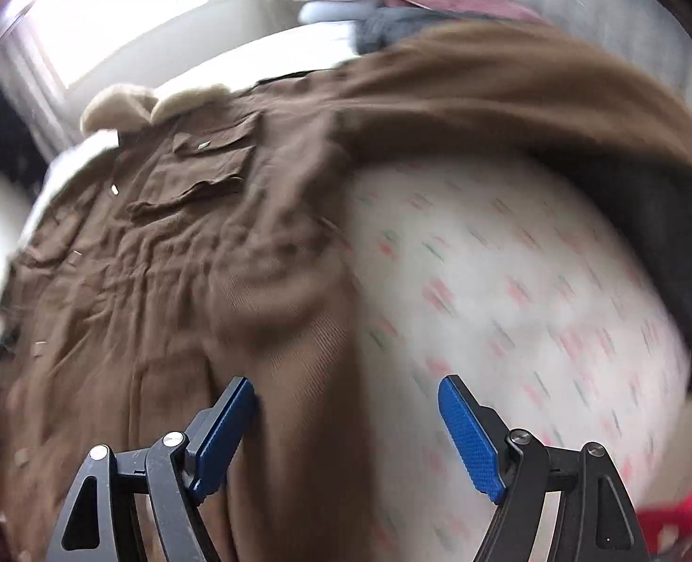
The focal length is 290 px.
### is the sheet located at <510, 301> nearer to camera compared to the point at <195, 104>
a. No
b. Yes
b.

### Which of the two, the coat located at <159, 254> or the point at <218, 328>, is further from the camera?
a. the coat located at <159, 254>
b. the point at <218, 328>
a.

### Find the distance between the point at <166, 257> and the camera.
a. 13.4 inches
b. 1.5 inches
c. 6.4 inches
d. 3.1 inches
c.

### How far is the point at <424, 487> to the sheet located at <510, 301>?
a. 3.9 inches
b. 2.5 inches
a.

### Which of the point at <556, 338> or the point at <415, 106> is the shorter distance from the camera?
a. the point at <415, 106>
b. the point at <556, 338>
b.

